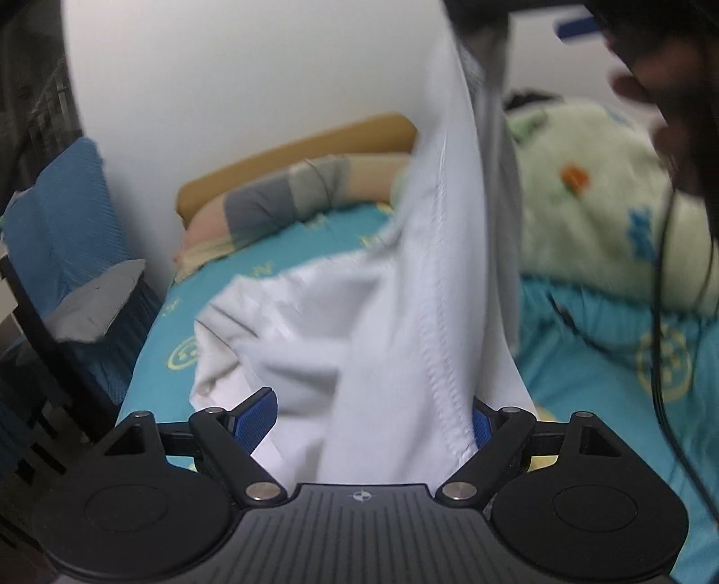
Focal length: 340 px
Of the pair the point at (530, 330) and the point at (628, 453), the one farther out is the point at (530, 330).
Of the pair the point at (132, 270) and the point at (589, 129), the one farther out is the point at (132, 270).
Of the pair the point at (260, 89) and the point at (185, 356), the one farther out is the point at (260, 89).
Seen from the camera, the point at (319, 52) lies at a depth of 90.7 cm.
